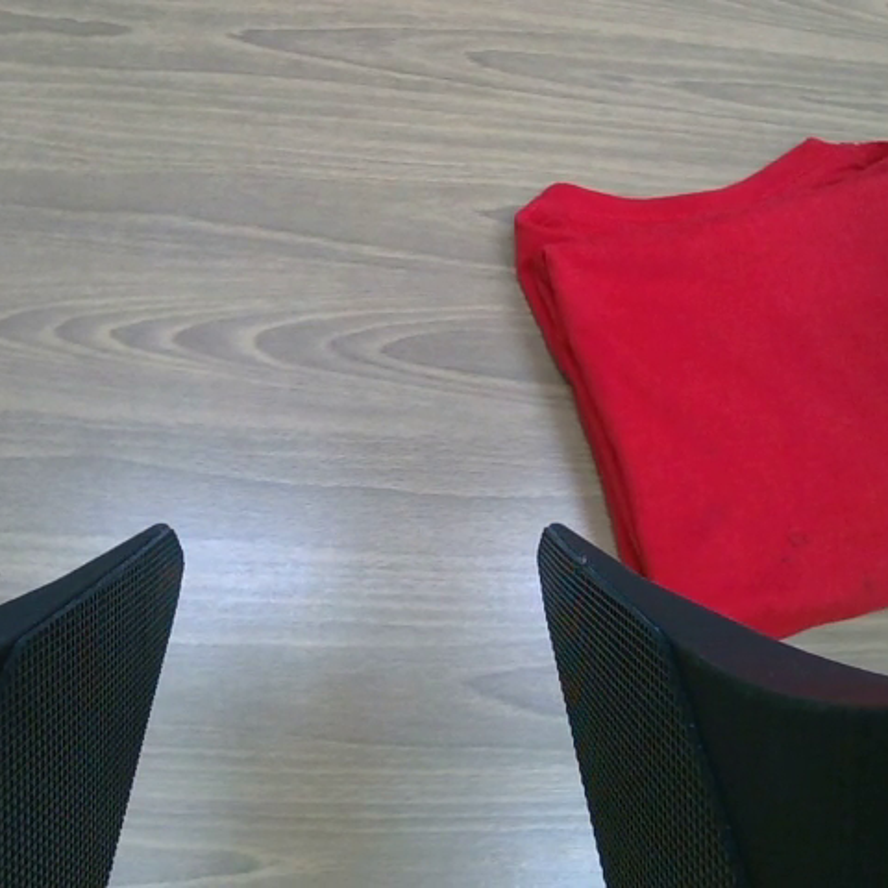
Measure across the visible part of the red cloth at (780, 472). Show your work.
True size ≈ 21.8 cm
Endpoints: (729, 188), (808, 627)
Size in the image = sqrt((808 - 729)^2 + (627 - 188)^2) = 446 px
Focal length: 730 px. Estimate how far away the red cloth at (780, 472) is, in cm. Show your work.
Depth = focal length * true size / size in the image = 730 * 21.8 / 446 = 35.7 cm
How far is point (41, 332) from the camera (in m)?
0.316
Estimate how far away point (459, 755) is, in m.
0.292
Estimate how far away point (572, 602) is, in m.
0.124
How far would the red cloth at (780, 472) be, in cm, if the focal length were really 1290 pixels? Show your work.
Depth = focal length * true size / size in the image = 1290 * 21.8 / 446 = 63.1 cm
